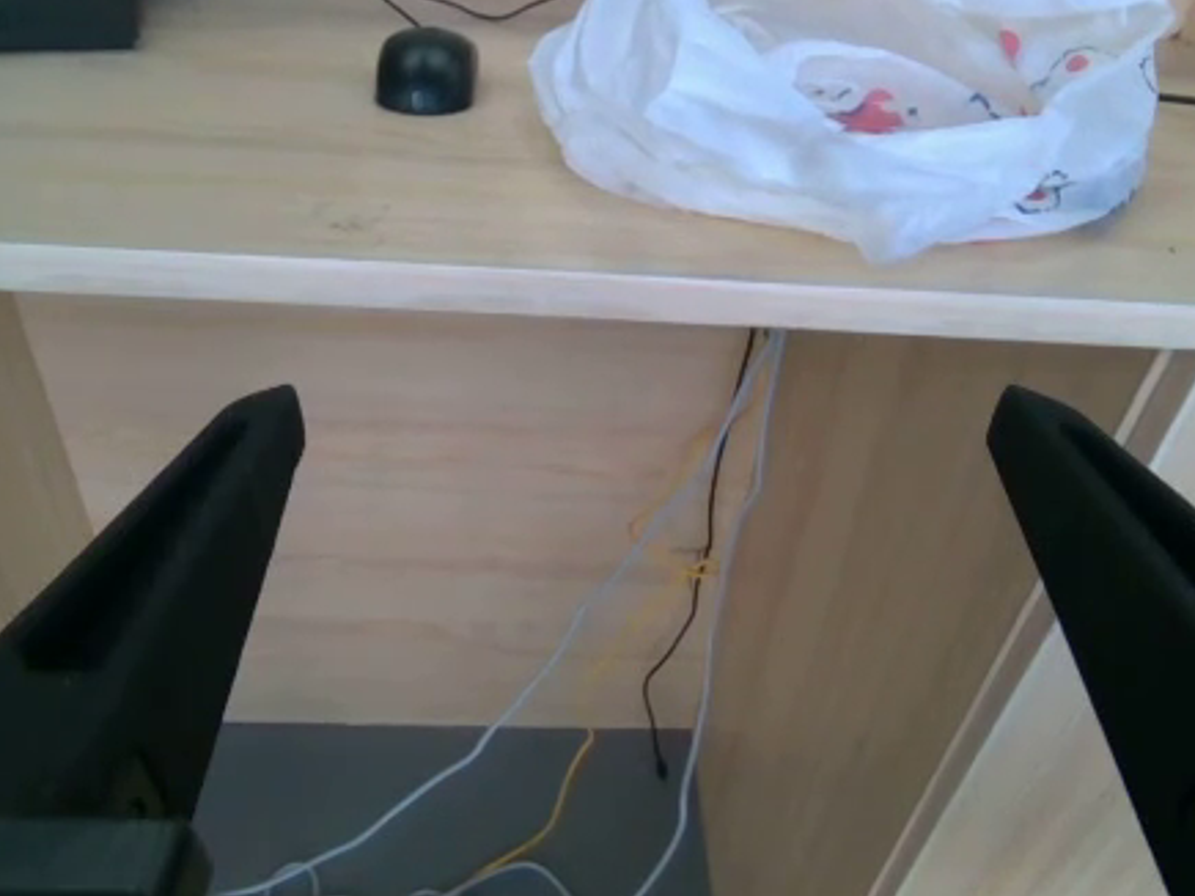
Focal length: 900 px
If the robot picked up the mouse, which horizontal direction would it need to carry it to reach the bag at x=877, y=92? Answer: right
Robot gripper fingers open to 7.4 cm: is the mouse too wide to fit between them? Answer: nope
